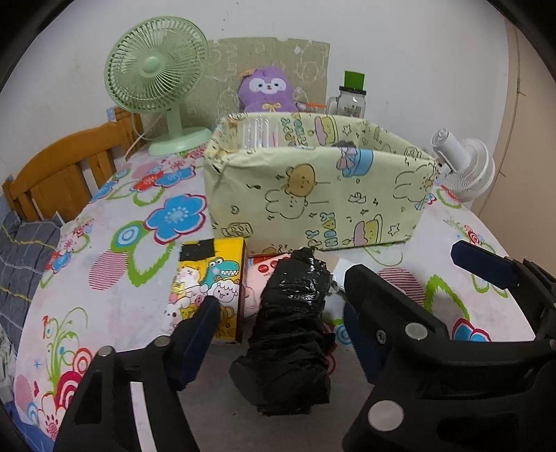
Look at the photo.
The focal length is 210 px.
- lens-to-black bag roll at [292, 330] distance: 11.3 cm
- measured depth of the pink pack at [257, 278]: 16.3 cm
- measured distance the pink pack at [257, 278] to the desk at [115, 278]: 14.7 cm
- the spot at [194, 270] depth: 13.9 cm
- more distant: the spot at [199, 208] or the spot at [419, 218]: the spot at [199, 208]
